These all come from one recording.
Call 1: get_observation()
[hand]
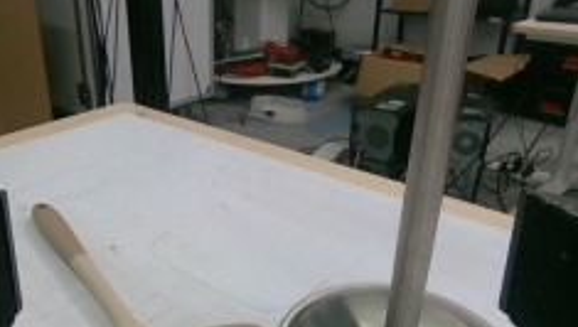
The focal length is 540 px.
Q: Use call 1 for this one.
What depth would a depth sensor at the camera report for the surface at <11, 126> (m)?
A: Approx. 1.97 m
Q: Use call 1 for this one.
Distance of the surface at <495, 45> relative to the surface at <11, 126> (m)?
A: Approx. 2.47 m
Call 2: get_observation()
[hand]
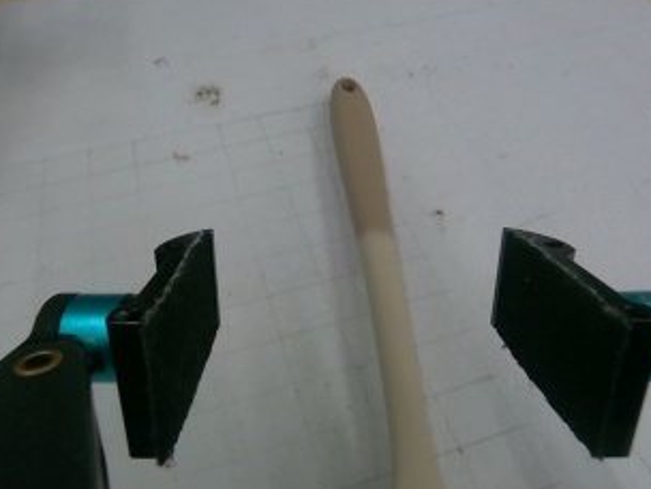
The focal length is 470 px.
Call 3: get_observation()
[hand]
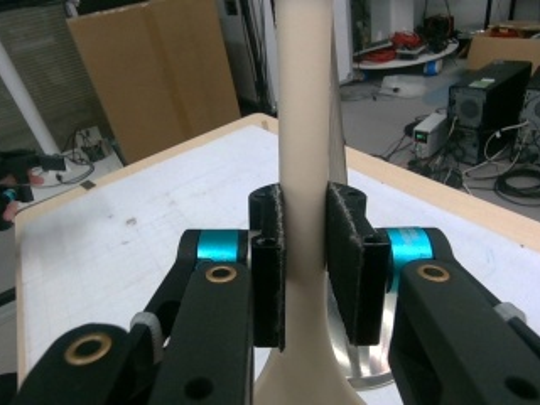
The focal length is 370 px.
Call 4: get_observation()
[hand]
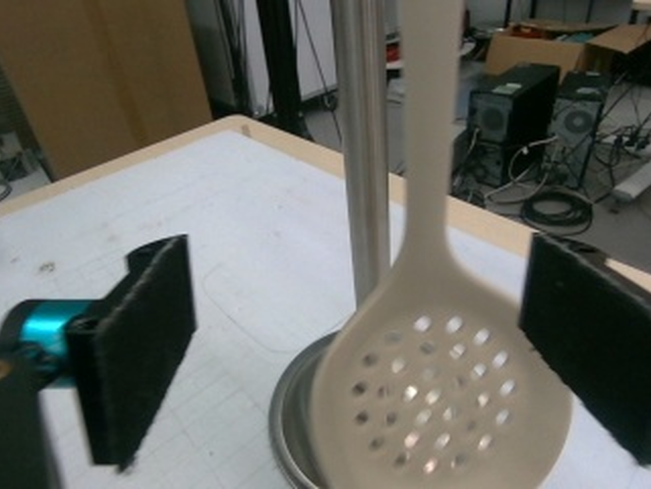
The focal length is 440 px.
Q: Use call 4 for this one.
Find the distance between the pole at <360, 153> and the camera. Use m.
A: Approx. 0.18 m
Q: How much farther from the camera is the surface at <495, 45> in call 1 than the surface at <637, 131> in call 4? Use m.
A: 1.27 m
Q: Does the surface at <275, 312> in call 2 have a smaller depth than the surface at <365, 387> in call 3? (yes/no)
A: Yes
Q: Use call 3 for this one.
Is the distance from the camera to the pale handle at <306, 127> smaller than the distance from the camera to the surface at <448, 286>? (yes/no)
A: No
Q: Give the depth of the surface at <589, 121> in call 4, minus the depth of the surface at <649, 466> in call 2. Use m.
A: 1.33 m
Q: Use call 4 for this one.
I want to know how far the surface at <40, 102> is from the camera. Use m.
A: Approx. 1.73 m
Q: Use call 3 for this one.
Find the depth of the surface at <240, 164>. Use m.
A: Approx. 0.69 m
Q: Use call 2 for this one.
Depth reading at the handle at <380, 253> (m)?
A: Approx. 0.19 m
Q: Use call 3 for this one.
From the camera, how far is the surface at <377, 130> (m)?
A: Approx. 2.18 m
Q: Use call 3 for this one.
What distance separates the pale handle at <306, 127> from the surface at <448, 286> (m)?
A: Approx. 0.05 m
